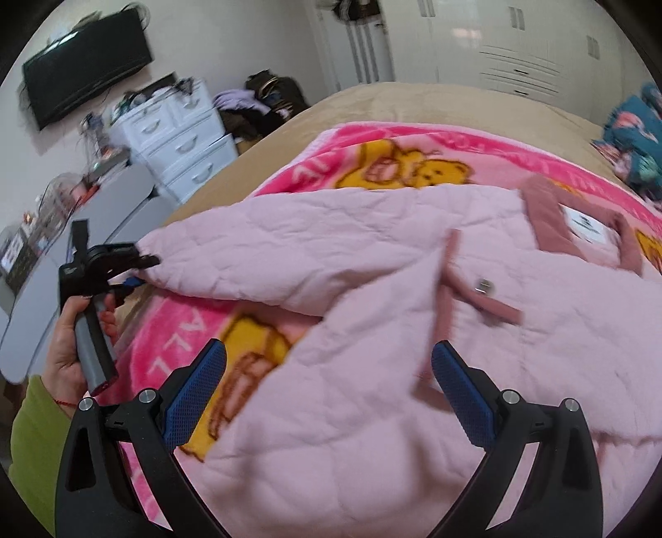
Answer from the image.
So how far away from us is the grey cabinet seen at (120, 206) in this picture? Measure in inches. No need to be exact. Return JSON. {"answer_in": 31}
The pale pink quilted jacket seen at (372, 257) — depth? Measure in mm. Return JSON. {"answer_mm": 235}
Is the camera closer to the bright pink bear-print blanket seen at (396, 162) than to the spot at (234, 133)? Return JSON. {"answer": true}
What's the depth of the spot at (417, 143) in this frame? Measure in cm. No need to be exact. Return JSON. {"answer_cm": 42}
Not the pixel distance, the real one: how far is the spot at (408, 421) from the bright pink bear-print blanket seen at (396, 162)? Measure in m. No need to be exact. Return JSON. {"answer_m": 0.40}
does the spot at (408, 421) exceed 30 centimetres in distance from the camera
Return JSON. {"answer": false}
